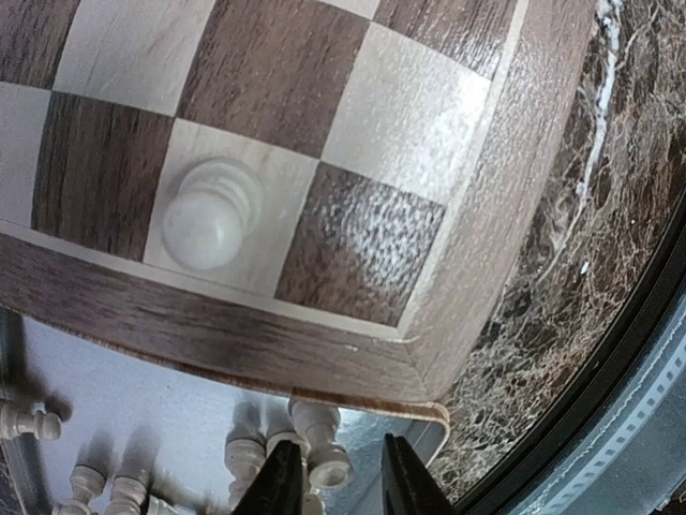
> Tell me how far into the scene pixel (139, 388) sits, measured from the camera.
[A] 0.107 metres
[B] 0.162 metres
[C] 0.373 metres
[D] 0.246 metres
A
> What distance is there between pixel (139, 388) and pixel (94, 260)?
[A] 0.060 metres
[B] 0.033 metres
A
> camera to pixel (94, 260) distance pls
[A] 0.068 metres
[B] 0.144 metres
A
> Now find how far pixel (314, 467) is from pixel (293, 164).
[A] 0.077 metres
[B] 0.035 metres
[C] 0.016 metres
A
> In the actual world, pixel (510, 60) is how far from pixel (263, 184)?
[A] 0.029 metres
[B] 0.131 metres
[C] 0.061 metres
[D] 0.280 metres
C
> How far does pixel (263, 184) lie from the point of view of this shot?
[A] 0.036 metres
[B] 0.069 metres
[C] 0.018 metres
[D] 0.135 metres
B
